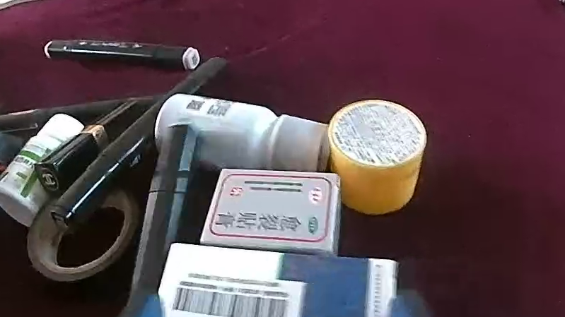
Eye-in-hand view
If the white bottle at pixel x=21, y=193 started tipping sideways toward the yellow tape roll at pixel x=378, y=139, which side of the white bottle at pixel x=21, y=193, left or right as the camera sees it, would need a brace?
right

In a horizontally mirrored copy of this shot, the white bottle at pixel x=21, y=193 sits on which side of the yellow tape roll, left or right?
right

